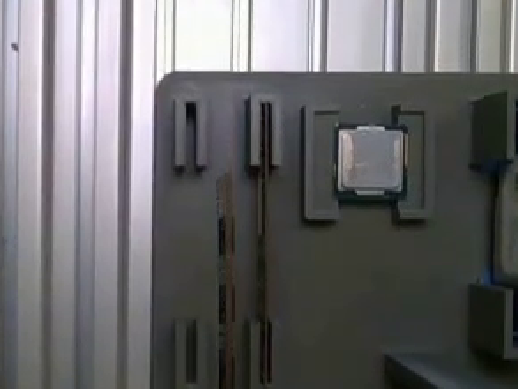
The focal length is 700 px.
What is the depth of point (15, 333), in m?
0.360
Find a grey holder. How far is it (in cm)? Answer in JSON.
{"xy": [315, 342], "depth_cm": 35.7}
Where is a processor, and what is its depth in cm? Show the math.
Location: (370, 160)
Endpoints: (371, 126), (371, 195)
Size in the image = 195 - 126 = 69 px
Physical size ≈ 3.4 cm
Distance = focal length · physical size / size in the image = 700 · 3.4 / 69 = 34.5 cm
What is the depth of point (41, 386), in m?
0.361
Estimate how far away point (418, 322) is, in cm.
35.7
